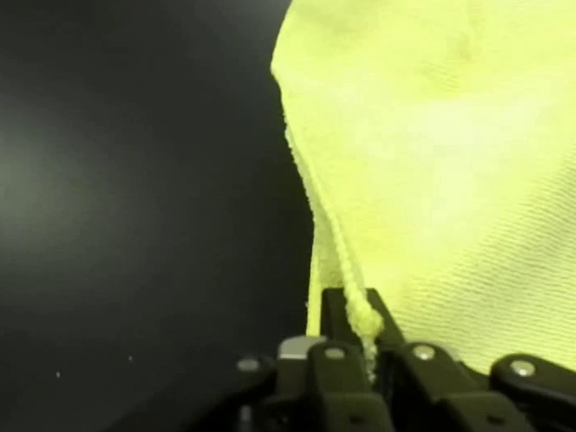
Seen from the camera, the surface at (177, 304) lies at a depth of 27.1 cm.
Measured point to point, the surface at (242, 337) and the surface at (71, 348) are 8.3 cm apart.
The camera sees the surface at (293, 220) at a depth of 27.3 cm.
